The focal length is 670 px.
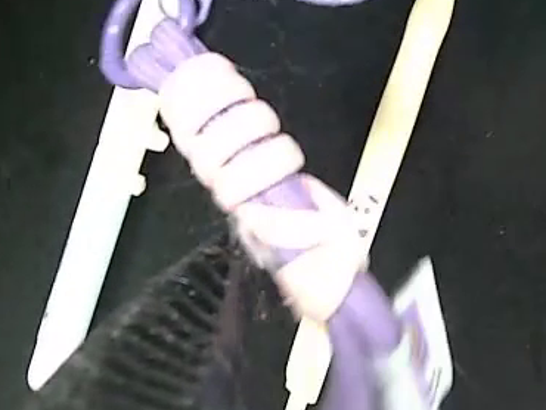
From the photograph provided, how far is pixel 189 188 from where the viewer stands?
192 millimetres

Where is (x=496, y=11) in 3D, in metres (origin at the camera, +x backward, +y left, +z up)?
(-0.187, -0.065, 0.057)

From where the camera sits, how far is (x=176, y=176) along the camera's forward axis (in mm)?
191

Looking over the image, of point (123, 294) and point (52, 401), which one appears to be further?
point (123, 294)

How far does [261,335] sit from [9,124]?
0.092 meters

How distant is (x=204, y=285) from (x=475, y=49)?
12.0 centimetres

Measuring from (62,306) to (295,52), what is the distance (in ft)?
0.310

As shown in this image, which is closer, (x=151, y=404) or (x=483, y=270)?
(x=151, y=404)

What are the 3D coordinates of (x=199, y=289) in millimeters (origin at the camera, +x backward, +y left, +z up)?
(-111, 12, -14)

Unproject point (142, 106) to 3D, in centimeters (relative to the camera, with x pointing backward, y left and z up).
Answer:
(-17.9, 3.4, 2.6)

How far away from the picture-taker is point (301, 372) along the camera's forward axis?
8.17 inches

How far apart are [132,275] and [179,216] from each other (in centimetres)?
2.2

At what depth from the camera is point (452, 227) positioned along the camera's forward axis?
20.3cm

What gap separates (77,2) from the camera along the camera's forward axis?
0.582 ft

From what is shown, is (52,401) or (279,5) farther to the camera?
(279,5)

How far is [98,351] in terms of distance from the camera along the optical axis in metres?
0.096

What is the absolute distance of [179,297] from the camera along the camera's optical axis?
0.356 ft

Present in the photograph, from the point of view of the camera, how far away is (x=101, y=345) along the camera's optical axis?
0.317 feet

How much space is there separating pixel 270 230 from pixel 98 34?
92 mm

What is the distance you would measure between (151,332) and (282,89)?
4.02 inches

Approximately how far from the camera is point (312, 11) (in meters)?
0.182
